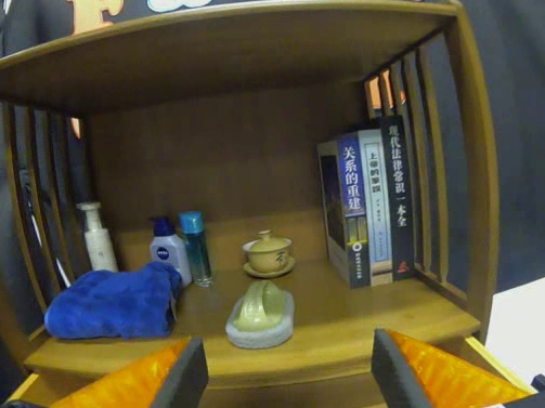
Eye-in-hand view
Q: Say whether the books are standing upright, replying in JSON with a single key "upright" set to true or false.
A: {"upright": true}
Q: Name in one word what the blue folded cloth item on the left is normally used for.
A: Drying
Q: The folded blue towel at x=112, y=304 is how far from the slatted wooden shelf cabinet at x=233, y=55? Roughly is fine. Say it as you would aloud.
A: thirty-seven centimetres
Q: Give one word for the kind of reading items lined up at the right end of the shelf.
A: Books
